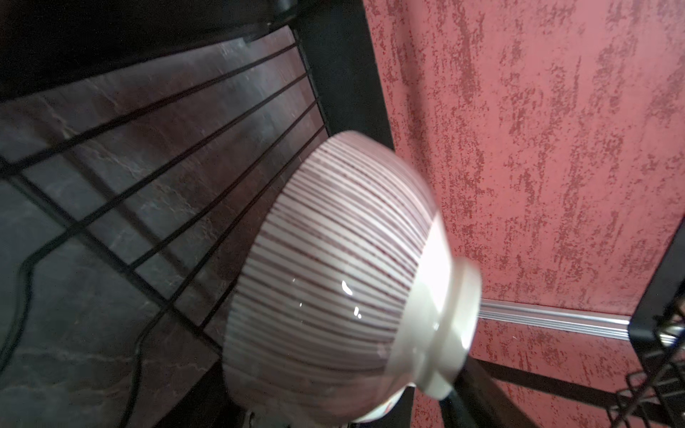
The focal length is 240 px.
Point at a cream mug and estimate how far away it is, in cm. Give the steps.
Position in the image: (400, 293)
Endpoints: (249, 252), (474, 330)
Size in the image = sqrt((474 - 249)**2 + (330 - 252)**2) = 238 px
Real size ~ 6.4 cm
Distance from the camera = focal length * real size / size in the image = 240 * 6.4 / 238 = 6.5 cm
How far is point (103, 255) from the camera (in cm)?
9.1
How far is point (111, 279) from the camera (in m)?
0.093
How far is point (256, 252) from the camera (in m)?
0.060
